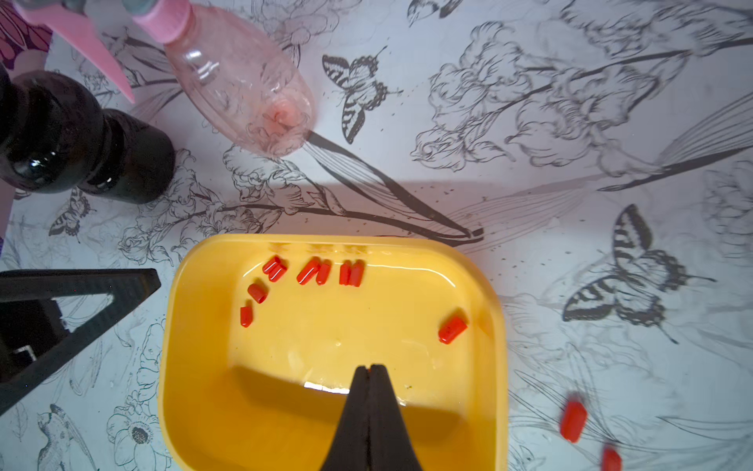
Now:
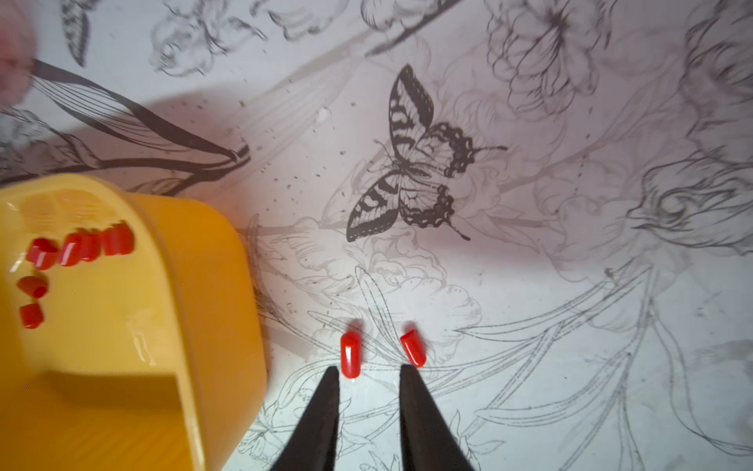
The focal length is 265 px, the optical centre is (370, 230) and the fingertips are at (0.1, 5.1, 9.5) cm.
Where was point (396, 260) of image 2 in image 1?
[606, 345]
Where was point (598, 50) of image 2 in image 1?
out of view
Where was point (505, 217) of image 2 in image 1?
[712, 333]
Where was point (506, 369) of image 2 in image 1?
[706, 463]
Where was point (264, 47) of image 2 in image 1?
[511, 165]
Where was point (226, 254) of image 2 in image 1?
[486, 306]
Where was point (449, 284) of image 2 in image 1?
[656, 376]
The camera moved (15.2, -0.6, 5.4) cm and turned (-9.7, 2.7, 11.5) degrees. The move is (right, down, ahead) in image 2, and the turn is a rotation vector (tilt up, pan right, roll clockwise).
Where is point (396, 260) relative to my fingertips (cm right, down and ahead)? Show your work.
In image 1: (606, 345)
Lens distortion: small
Without the rotation = (606, 345) rotated by (9.7, -2.7, -11.5) degrees = (588, 249)
Disparity in x = 588 − 396 = 192 px
Pixels from centre = 588 − 370 = 218 px
Depth = (focal length × move right − pixels from centre × move ahead) / disparity = (265 × 15.2 − 218 × 5.4) / 192 = (4028 − 1177.2) / 192 = 2850.8 / 192 = 14.8 cm
Right of the camera = (x − centre x) × depth / focal length = (396 − 370) × 14.8 / 265 = 1.5 cm
Down from the camera = (y − centre y) × depth / focal length = (260 − 230) × 14.8 / 265 = 1.7 cm
From the fingertips = (right, down, depth) − fingertips = (1.5, 1.7, 14.8) − (0.1, 5.1, 9.5) = (1.4, -3.4, 5.3) cm
Between the fingers? no
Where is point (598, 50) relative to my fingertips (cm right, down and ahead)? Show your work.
In image 1: out of view, so can't triangulate
Depth ≈ 12.0 cm
Right of the camera ≈ 10.4 cm
Down from the camera ≈ -7.6 cm
From the fingertips = (right, down, depth) − fingertips = (10.4, -7.6, 12.0) − (0.1, 5.1, 9.5) = (10.3, -12.7, 2.5) cm
Between the fingers? no
